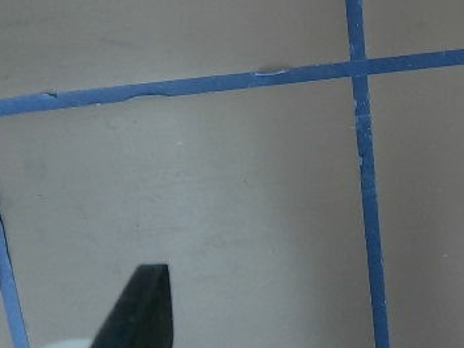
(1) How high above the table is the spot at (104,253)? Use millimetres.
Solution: Its height is 0 mm.
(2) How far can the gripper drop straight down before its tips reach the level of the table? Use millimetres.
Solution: The tips are 234 mm up.
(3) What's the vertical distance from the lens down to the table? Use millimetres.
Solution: It's 382 mm up.
